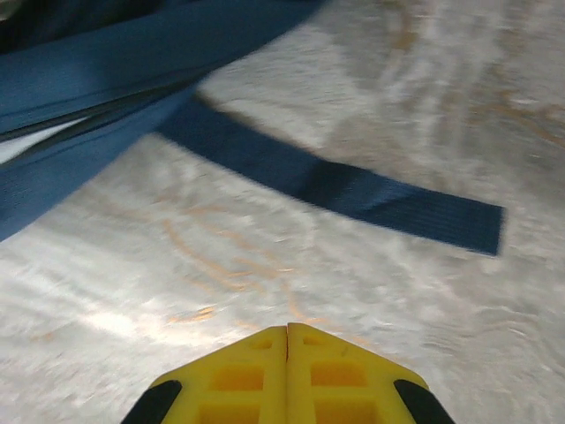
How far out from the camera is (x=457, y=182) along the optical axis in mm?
164

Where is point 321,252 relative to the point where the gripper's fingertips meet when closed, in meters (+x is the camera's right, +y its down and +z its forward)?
(0.018, -0.016, 0.076)

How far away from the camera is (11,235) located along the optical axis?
172mm

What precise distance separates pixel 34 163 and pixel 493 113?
0.219 metres

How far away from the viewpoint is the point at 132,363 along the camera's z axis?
177 millimetres

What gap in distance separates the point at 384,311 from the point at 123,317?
0.132 meters

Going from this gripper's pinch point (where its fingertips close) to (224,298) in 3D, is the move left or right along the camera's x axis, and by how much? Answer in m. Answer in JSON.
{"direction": "left", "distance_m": 0.031}

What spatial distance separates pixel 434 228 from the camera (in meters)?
0.166

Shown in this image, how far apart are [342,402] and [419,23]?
0.165 meters

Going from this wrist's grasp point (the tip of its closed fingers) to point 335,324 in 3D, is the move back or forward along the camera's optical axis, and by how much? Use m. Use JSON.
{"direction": "forward", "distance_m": 0.078}

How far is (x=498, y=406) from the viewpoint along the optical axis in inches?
6.80

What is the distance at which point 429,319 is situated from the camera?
0.170 meters

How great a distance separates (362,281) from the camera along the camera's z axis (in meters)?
0.170

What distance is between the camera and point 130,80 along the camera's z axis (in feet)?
0.524

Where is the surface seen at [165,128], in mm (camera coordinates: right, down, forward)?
(-57, -41, 166)

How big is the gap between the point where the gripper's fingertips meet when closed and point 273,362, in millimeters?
23

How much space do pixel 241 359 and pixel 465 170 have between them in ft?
0.464

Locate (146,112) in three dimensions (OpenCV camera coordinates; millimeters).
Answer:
(-65, -48, 164)

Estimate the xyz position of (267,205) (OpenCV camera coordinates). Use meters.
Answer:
(-0.008, -0.003, 0.168)

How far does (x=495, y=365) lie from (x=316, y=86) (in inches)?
6.45

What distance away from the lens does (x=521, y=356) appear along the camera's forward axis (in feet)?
0.558

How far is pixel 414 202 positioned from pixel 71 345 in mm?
188
